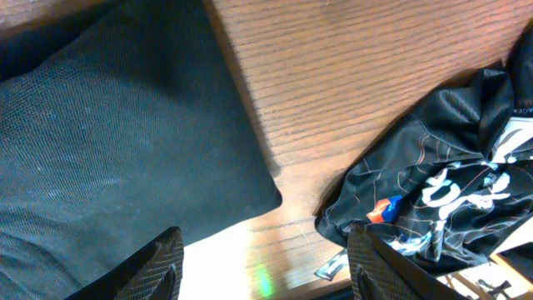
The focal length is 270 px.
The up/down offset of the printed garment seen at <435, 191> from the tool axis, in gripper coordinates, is 2.6 inches down.
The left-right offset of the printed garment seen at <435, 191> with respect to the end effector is 6.1 inches right.
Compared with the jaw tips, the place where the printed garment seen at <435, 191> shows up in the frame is higher.
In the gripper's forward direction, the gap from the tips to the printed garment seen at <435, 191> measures 5.3 inches.
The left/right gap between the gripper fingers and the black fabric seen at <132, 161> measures 3.0 inches left.
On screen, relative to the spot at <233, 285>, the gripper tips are higher.
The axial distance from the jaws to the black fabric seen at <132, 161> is 2.6 inches.
